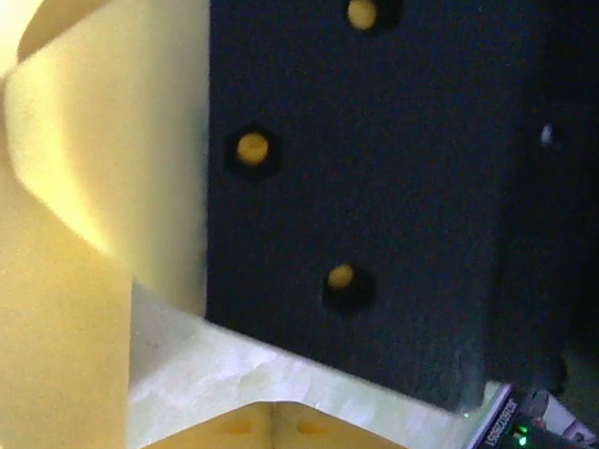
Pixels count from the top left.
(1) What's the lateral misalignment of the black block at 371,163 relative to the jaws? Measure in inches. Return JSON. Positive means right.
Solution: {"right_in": 0.3}
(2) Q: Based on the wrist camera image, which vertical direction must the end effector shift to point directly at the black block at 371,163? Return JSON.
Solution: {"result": "up"}
